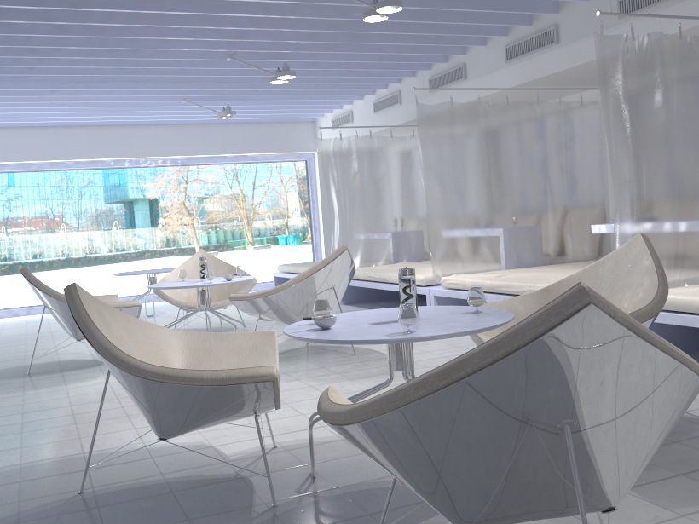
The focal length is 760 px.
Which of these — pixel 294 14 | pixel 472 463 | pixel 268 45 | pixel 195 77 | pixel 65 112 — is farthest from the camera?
pixel 65 112

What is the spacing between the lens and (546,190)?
22.4 ft

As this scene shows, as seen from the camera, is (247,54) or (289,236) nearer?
(247,54)

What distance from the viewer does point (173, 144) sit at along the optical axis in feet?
34.2

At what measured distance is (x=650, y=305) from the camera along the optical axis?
9.47 feet

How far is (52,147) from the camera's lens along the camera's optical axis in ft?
32.2

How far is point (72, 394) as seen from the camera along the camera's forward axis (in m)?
4.50

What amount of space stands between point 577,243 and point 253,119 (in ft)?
18.2

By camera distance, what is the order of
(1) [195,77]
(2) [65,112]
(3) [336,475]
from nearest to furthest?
(3) [336,475], (1) [195,77], (2) [65,112]

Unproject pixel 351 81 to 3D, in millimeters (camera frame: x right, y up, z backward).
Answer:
(24, 2020, -8402)

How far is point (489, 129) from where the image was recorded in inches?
258

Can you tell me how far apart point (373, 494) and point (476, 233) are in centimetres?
425

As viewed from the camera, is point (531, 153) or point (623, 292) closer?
point (623, 292)

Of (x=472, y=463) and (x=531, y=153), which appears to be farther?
(x=531, y=153)

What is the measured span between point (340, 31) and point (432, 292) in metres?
2.27

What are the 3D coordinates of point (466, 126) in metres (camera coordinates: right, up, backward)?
(1.01, 1.17, -6.49)

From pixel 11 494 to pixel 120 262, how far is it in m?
9.47

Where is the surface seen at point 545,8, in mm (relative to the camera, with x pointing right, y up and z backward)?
(1572, 2026, -6020)

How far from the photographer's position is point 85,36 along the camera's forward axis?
5.65 meters

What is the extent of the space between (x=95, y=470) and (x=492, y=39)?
5406 millimetres

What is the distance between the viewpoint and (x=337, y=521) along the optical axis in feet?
7.56

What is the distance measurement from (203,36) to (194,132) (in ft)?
15.3

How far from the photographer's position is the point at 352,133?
1002 cm
